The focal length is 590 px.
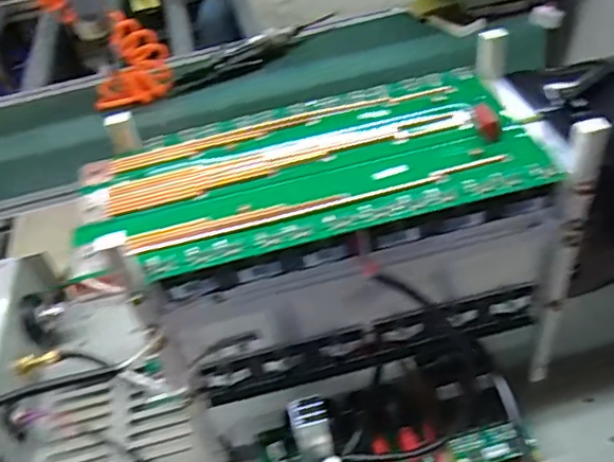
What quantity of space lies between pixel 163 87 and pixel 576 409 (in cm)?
75.2

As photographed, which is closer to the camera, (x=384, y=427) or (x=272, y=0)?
(x=384, y=427)

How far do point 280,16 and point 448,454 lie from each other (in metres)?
0.92

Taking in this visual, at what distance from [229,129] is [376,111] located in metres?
0.10

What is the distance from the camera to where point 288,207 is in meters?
0.35

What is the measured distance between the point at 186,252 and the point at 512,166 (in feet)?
0.64

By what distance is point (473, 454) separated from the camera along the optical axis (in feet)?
1.44

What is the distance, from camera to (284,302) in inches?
18.34

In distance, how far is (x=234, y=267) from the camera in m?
0.34

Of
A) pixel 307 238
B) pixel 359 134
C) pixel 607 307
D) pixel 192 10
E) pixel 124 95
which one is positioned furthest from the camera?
pixel 192 10

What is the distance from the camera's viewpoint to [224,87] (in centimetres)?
96.0

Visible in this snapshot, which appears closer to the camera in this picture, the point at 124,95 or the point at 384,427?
the point at 384,427

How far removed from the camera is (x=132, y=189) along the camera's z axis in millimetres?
381

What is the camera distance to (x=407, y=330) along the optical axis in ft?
1.38

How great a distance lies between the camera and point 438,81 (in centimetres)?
42.9

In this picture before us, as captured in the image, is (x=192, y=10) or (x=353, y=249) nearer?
(x=353, y=249)

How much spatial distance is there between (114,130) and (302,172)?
0.14 metres

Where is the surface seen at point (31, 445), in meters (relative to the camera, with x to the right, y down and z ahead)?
(-0.235, 0.183, 0.501)

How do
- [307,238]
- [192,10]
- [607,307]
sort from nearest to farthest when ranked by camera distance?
[307,238]
[607,307]
[192,10]

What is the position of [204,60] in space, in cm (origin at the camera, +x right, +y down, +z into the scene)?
(-16.8, -27.9, 96.7)

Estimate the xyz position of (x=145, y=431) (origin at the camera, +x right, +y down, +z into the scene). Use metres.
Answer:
(-0.142, 0.176, 0.518)

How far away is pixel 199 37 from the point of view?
1.53 metres

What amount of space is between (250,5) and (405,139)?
937 mm
